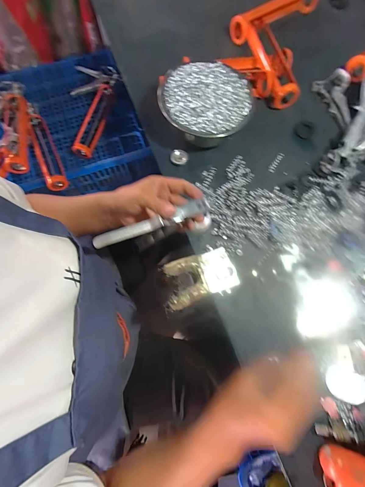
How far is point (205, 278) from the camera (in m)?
0.408
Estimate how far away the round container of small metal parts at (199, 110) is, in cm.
49.3
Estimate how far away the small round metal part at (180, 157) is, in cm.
50.1
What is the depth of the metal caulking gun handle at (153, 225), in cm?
32.1
